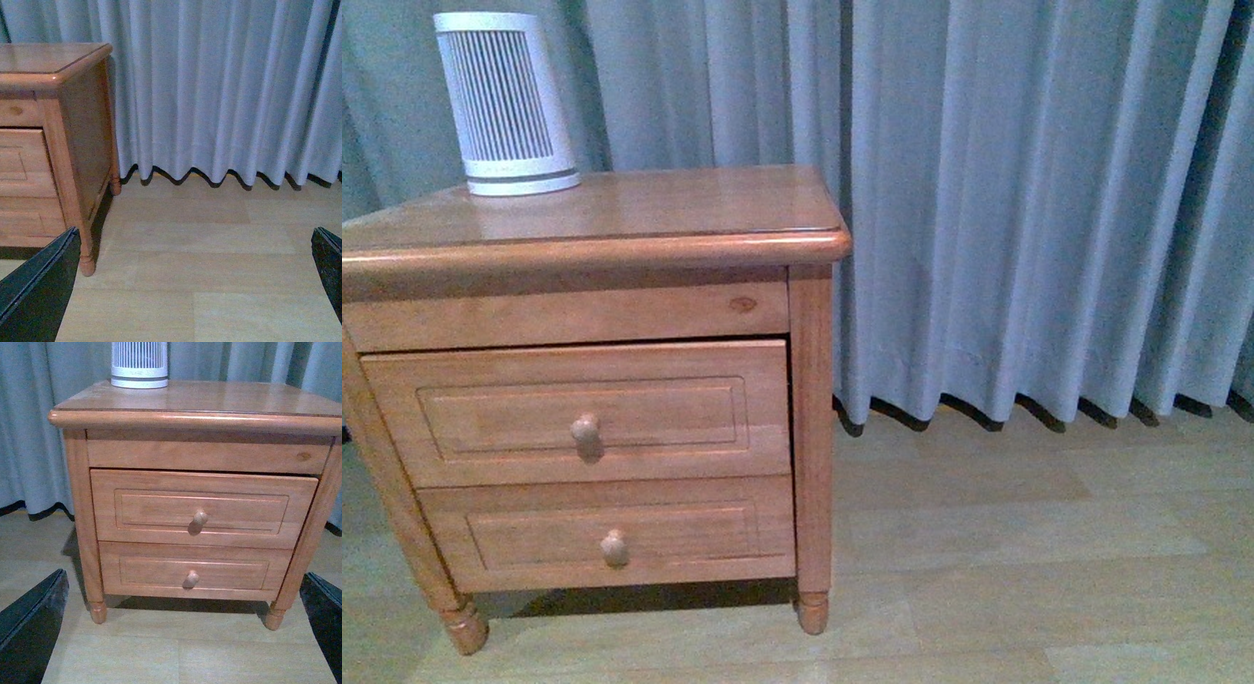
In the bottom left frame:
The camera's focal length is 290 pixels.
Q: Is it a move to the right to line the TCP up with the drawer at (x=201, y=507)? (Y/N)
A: Y
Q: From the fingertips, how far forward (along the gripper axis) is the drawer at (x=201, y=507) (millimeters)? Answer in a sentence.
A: The approach-axis offset between the TCP and the drawer at (x=201, y=507) is 340 millimeters.
